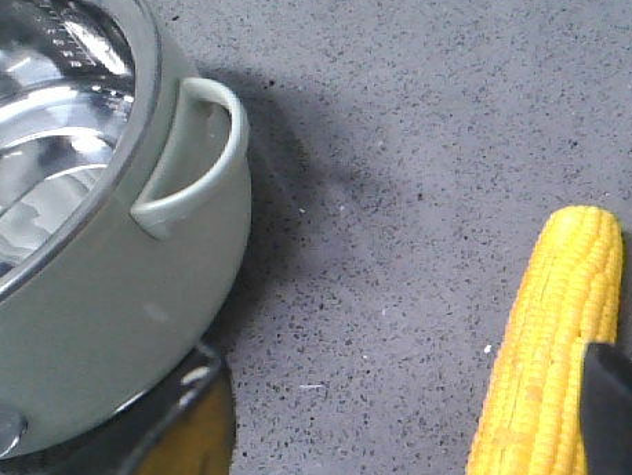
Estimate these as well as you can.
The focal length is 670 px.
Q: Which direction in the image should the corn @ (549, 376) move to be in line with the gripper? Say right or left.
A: left
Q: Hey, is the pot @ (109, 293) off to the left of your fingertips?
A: yes
